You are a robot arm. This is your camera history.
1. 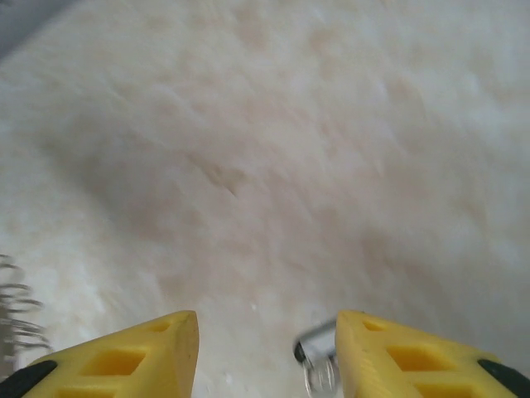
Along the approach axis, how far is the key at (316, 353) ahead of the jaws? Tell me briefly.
Still 9.6cm.
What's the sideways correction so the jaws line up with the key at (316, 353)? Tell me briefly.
3.7cm right.
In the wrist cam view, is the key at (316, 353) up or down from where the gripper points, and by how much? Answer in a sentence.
Nudge it 12.9cm down.
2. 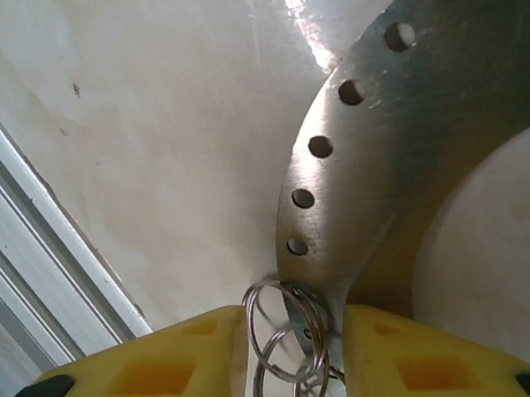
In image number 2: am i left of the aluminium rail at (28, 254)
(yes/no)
No.
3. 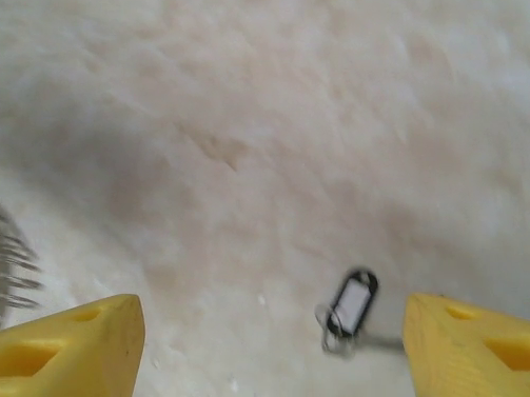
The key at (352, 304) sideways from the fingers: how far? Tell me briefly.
5.3cm right, roughly.
